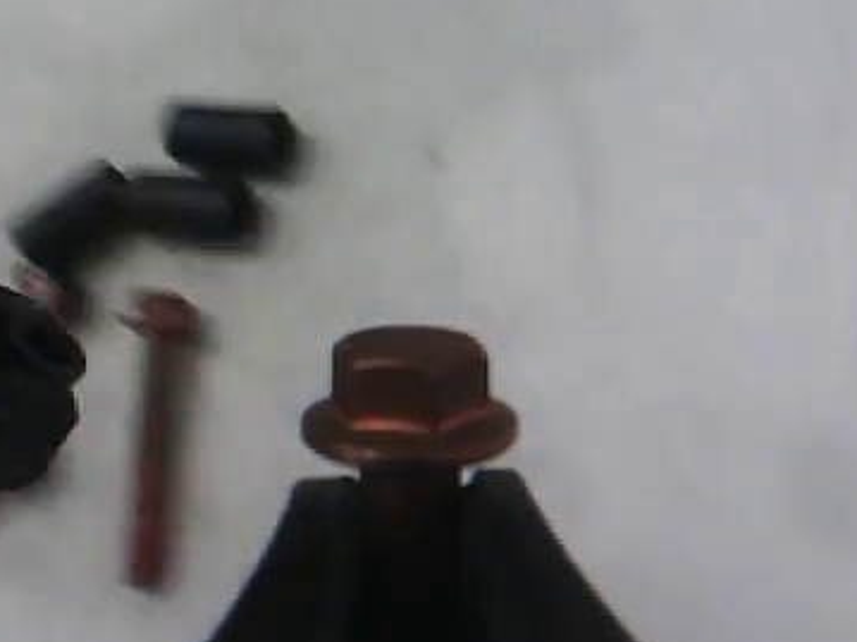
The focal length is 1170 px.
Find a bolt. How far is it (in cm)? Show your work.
Location: (161, 318)
Opposite edges: (162, 292), (162, 581)
Apparent size = 581 - 292 = 289 px
Real size ≈ 7.5 cm
Depth = focal length * real size / apparent size = 1170 * 7.5 / 289 = 30.4 cm
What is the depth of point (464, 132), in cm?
31.7
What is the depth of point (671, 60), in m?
0.306
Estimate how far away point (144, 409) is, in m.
0.315
